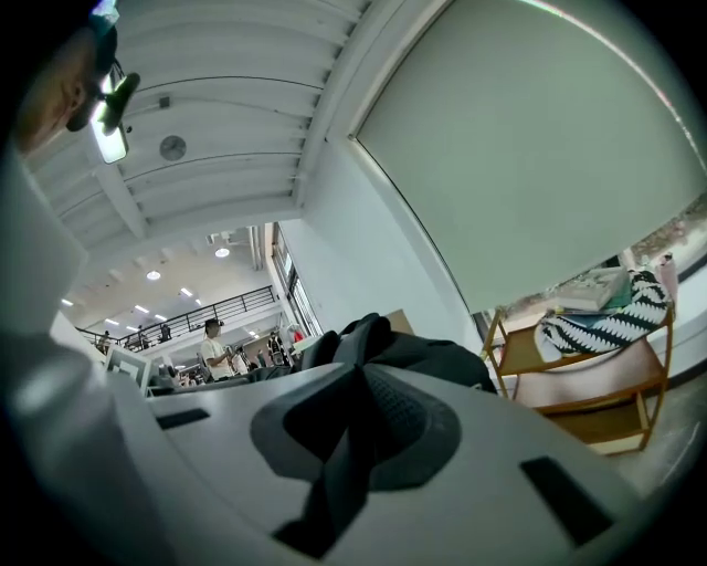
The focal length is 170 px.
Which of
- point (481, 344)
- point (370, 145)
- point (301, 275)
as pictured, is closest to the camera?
point (481, 344)

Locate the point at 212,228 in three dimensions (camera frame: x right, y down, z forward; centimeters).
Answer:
(-166.6, -60.4, 150.7)

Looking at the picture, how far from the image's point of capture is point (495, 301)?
85.5 cm

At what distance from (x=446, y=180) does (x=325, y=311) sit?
230.3 centimetres

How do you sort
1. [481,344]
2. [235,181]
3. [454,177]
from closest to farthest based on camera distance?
[454,177], [481,344], [235,181]

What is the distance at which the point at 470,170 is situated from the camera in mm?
749

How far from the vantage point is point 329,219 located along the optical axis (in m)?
1.701

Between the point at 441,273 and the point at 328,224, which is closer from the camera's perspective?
the point at 441,273

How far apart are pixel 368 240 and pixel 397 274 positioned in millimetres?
374

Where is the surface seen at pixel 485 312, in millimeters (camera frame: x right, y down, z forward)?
(923, 227, 1030)

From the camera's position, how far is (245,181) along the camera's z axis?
151.6 centimetres

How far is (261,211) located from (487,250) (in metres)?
2.286

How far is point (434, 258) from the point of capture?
1079 mm

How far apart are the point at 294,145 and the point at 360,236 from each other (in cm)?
128.4

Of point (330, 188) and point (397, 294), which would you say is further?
point (330, 188)

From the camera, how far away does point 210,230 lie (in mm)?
1510

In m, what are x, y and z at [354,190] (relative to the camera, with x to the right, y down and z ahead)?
(-0.034, -0.746, 1.279)

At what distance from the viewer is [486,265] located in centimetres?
85.3

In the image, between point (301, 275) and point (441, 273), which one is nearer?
point (441, 273)

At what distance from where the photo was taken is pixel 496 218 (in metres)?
0.730

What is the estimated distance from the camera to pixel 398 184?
3.824ft

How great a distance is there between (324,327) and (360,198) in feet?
7.591

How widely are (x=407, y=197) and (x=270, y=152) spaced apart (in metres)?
1.486
